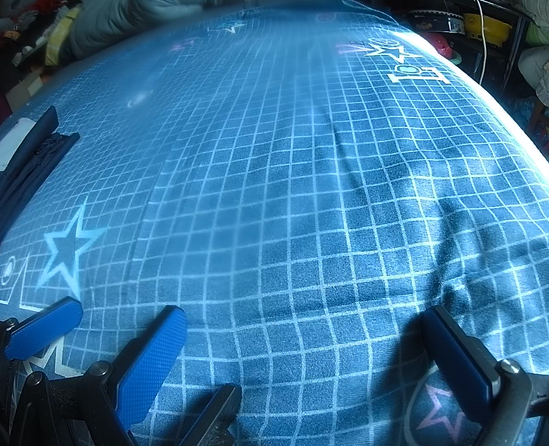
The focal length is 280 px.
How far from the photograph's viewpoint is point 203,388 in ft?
0.319

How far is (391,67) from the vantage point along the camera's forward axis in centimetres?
24.2

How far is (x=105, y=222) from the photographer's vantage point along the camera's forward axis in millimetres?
176

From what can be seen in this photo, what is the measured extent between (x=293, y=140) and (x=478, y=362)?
16.4 centimetres

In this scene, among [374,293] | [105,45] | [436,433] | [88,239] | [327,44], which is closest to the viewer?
[436,433]

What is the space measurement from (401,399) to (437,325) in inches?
1.20

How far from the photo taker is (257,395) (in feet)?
0.303

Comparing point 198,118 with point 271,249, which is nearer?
point 271,249

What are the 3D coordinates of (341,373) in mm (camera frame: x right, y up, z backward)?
(24, -55, -91)

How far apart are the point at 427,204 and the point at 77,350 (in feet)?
0.663

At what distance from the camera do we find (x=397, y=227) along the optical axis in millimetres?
123

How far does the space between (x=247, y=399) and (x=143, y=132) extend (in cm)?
25.4

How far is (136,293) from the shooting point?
0.133 meters

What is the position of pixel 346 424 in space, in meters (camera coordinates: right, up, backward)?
(0.025, -0.071, -0.079)

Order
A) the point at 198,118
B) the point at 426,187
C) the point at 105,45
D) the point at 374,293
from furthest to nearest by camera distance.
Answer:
the point at 105,45, the point at 198,118, the point at 426,187, the point at 374,293

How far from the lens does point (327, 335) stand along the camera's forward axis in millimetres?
101

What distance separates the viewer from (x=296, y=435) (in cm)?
8.0

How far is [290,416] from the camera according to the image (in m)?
0.085

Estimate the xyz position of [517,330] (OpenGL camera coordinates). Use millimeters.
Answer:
(99, -42, -76)

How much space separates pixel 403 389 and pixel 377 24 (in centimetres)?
53.1

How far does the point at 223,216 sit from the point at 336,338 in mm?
89

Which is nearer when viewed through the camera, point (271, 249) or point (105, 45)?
point (271, 249)

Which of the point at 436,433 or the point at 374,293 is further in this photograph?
the point at 374,293
